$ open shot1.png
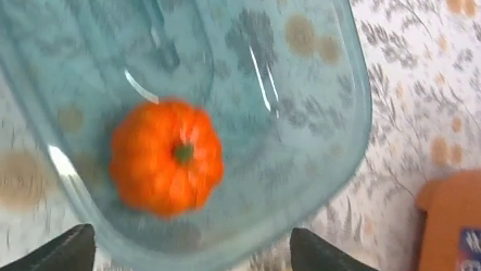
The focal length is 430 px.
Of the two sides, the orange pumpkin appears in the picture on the left.
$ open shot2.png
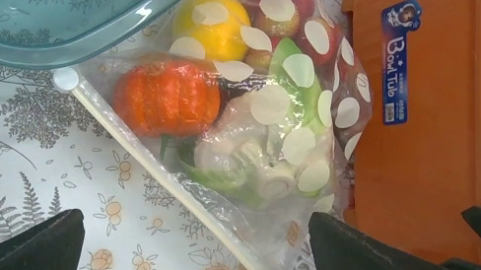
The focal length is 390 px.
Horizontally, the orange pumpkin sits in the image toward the left.
